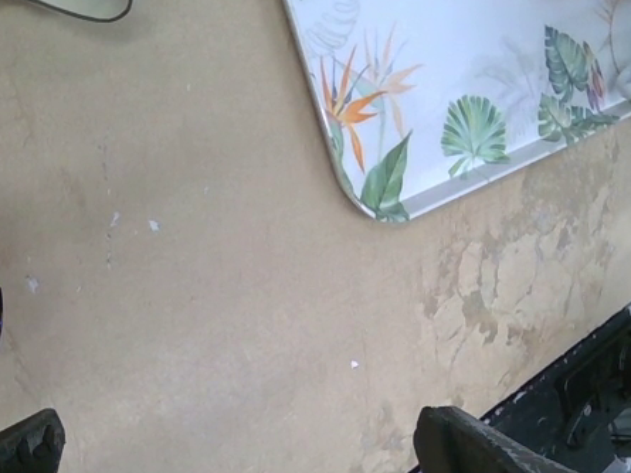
Seen from the wrist camera, should the robot steer its gripper left or right to retreat from the white mug located at (x=105, y=7)?
=> right
If the white mug located at (x=105, y=7) were slid sideways to the nearer side edge of the photo, which edge would it reach, right or left?
=> left
